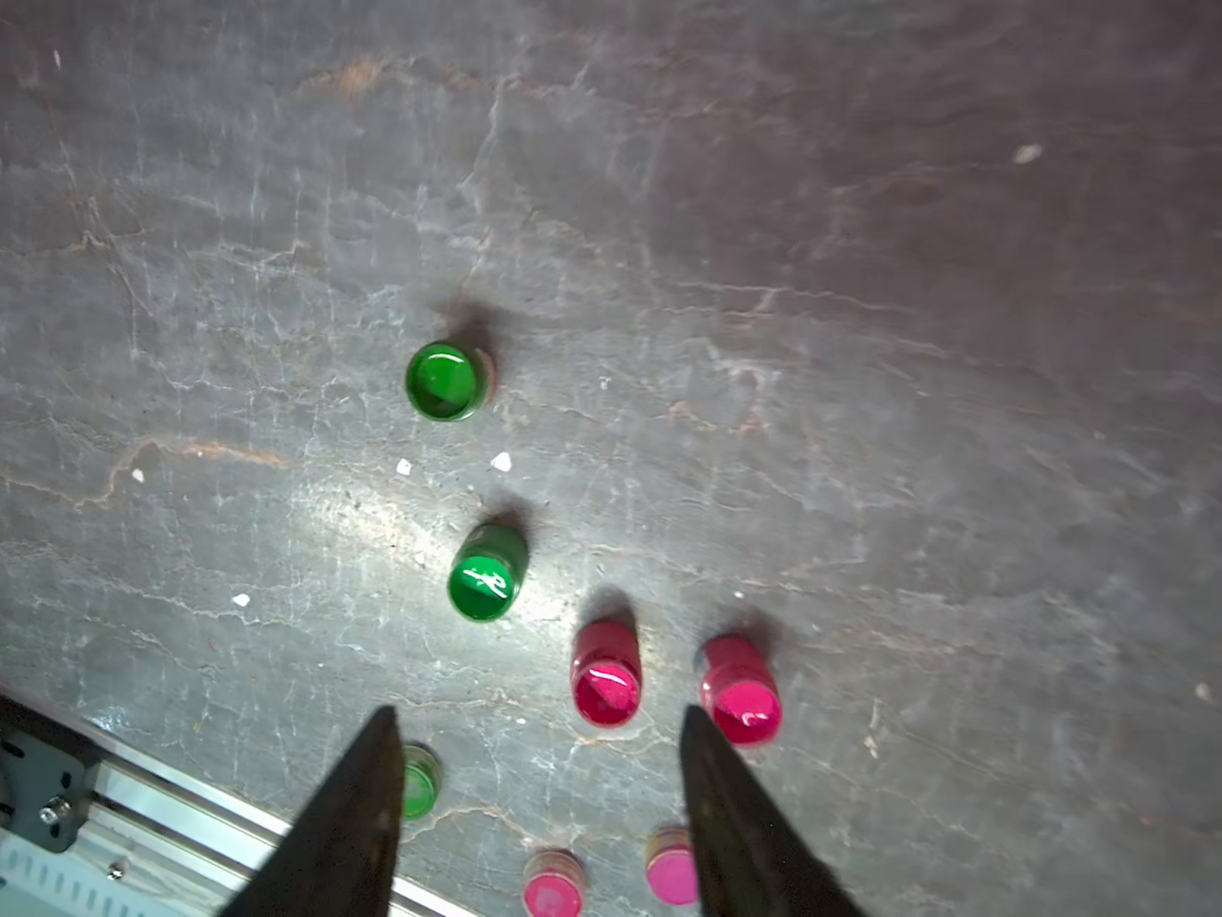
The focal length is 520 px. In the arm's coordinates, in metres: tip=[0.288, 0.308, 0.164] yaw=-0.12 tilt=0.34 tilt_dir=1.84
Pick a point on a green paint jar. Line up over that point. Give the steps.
Green paint jar: pixel (489, 568)
Where the gripper would land: (589, 512)
Error right in the image ≈ -0.040 m
Error up in the image ≈ -0.016 m
Image right, in the arm's axes = (cos(yaw), sin(yaw)) = (cos(-0.12), sin(-0.12)) = (0.993, -0.120)
Image up, in the arm's axes = (-sin(yaw), cos(yaw)) = (0.120, 0.993)
Move = error right × image right + error up × image up = -0.040 × (0.993, -0.120) + (-0.016) × (0.120, 0.993) = (-0.042, -0.011) m
New position = tip + move = (0.288, 0.308) + (-0.042, -0.011) = (0.246, 0.297) m
Distance to move = √((-0.042)² + (-0.011)²) = 0.043 m
Lined up before moving (within 0.02 m)? 0.043 ≥ 0.02, so no
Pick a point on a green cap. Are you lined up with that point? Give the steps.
Green cap: pixel (423, 769)
Where the gripper would land: (589, 512)
Error right in the image ≈ -0.084 m
Error up in the image ≈ -0.133 m
Image right, in the arm's axes = (cos(yaw), sin(yaw)) = (cos(-0.12), sin(-0.12)) = (0.993, -0.120)
Image up, in the arm's axes = (-sin(yaw), cos(yaw)) = (0.120, 0.993)
Move = error right × image right + error up × image up = -0.084 × (0.993, -0.120) + (-0.133) × (0.120, 0.993) = (-0.099, -0.122) m
New position = tip + move = (0.288, 0.308) + (-0.099, -0.122) = (0.189, 0.186) m
Distance to move = √((-0.099)² + (-0.122)²) = 0.157 m
Lined up (within 0.02 m)? 0.157 ≥ 0.02, so no
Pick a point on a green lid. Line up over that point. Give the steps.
Green lid: pixel (448, 374)
Where the gripper would land: (589, 512)
Error right in the image ≈ -0.057 m
Error up in the image ≈ 0.061 m
Image right, in the arm's axes = (cos(yaw), sin(yaw)) = (cos(-0.12), sin(-0.12)) = (0.993, -0.120)
Image up, in the arm's axes = (-sin(yaw), cos(yaw)) = (0.120, 0.993)
Move = error right × image right + error up × image up = -0.057 × (0.993, -0.120) + 0.061 × (0.120, 0.993) = (-0.049, 0.067) m
New position = tip + move = (0.288, 0.308) + (-0.049, 0.067) = (0.239, 0.375) m
Distance to move = √((-0.049)² + 0.067²) = 0.083 m
Lined up before moving (within 0.02 m)? 0.083 ≥ 0.02, so no
